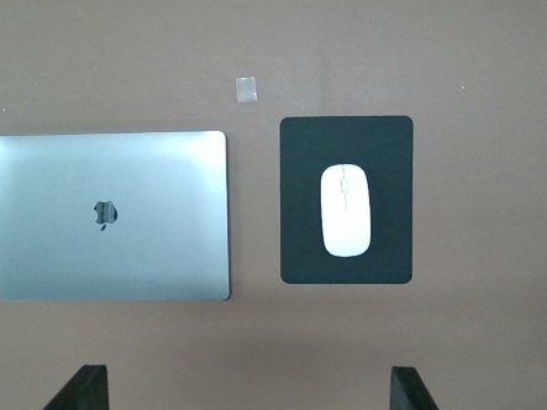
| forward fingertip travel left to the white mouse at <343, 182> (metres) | 0.427 |
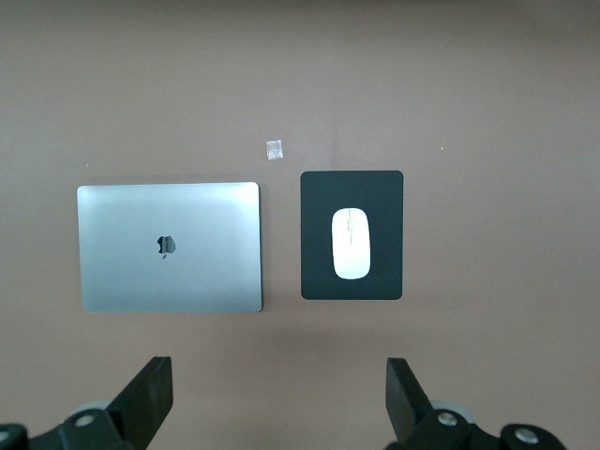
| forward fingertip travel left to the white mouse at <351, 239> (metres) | 0.414 |
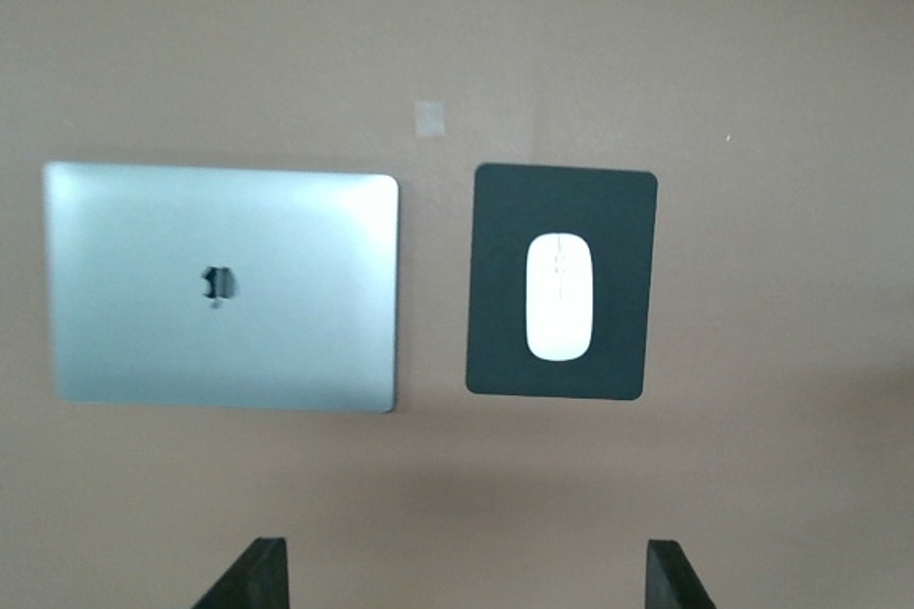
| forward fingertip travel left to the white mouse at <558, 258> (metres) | 0.384 |
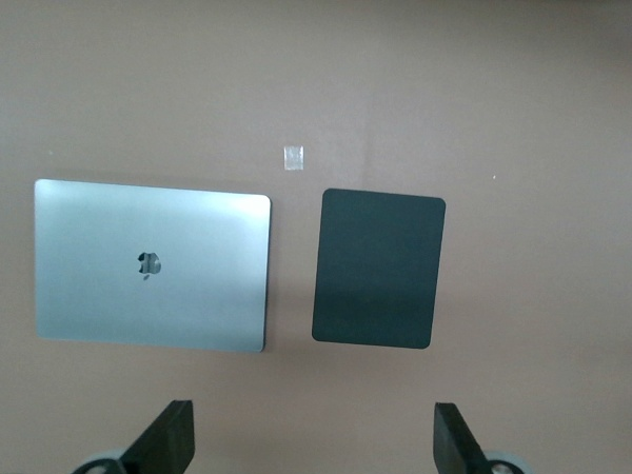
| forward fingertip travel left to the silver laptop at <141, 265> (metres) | 0.372 |
